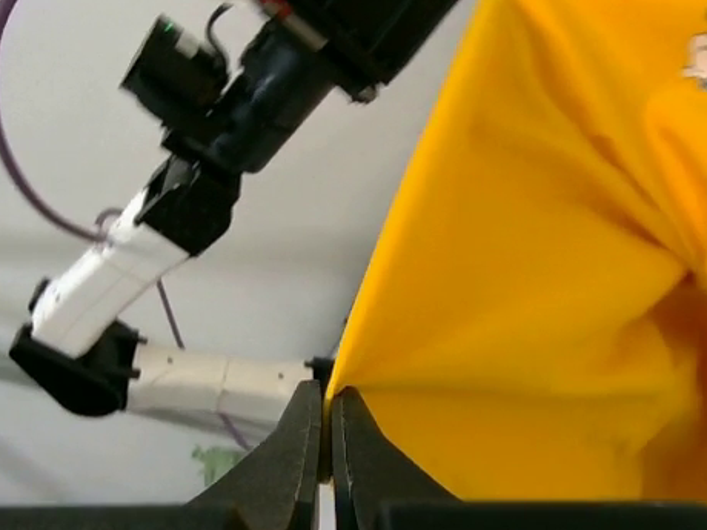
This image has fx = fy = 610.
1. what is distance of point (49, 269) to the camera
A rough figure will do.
91 centimetres
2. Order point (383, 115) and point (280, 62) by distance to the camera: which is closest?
Point (280, 62)
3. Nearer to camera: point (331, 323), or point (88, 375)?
Point (88, 375)
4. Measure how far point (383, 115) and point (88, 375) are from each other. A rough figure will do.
58 centimetres
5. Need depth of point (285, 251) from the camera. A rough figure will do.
99 centimetres
